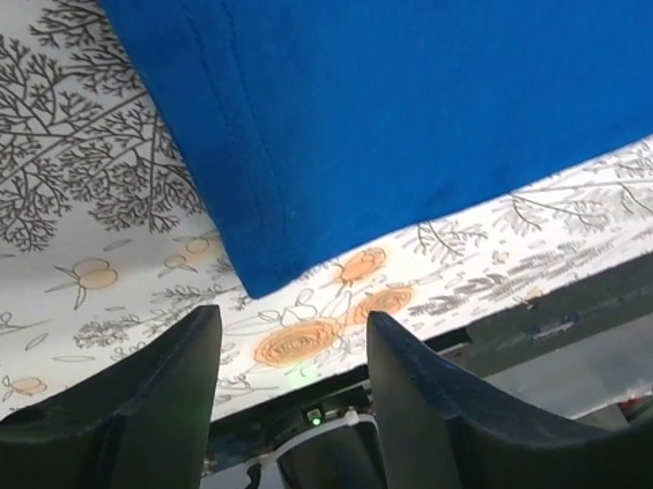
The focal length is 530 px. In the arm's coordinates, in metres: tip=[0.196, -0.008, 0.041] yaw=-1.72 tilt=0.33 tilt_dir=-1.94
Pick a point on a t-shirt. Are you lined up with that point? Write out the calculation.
T-shirt: pixel (415, 77)
Going straight down, the gripper lands at: (265, 249)
Error right in the picture ≈ 0.041 m
Error up in the picture ≈ 0.052 m
Picture right, in the arm's axes = (cos(yaw), sin(yaw)) = (cos(-1.72), sin(-1.72)) = (-0.149, -0.989)
Picture up, in the arm's axes = (-sin(yaw), cos(yaw)) = (0.989, -0.149)
Move = error right × picture right + error up × picture up = 0.041 × (-0.149, -0.989) + 0.052 × (0.989, -0.149) = (0.045, -0.048) m
Goal = tip + move = (0.196, -0.008) + (0.045, -0.048) = (0.241, -0.056) m
Distance to move = √(0.045² + (-0.048)²) = 0.066 m
Lined up (within 0.02 m)? 0.066 ≥ 0.02, so no
